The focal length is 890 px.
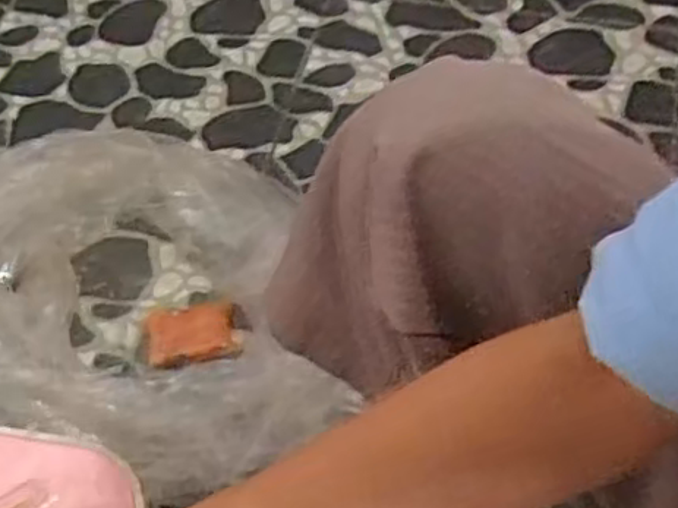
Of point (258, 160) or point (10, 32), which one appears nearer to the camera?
point (258, 160)

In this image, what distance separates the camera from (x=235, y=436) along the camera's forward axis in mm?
688

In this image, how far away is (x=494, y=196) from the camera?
0.424 meters

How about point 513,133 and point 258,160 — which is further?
point 258,160

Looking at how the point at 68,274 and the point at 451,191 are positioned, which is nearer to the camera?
the point at 451,191

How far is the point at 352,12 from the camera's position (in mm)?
1047

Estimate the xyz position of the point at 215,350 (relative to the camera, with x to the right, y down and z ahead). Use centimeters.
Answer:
(-11.1, 8.7, 79.2)

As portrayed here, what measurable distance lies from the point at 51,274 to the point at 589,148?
0.515 meters

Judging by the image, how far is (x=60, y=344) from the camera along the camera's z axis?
0.724m

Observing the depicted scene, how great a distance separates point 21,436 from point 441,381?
0.257 m

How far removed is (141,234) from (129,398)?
9.05 inches

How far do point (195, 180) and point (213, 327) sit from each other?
0.133m

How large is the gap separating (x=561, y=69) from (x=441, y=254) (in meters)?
0.626

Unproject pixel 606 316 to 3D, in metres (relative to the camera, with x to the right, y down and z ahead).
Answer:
(0.092, 0.023, 0.334)

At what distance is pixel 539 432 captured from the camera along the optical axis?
1.148 ft

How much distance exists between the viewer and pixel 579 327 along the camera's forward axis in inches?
13.99

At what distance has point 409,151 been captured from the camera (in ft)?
1.341

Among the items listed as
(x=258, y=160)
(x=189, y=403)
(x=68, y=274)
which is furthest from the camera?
(x=258, y=160)

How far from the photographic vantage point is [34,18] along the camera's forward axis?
1.052 metres

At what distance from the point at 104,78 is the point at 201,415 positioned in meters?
0.486

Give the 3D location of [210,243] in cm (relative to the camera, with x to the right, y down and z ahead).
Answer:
(-12.0, -0.9, 81.9)

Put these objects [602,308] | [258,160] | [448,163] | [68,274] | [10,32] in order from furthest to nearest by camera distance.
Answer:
[10,32]
[258,160]
[68,274]
[448,163]
[602,308]

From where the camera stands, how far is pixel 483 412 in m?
0.353
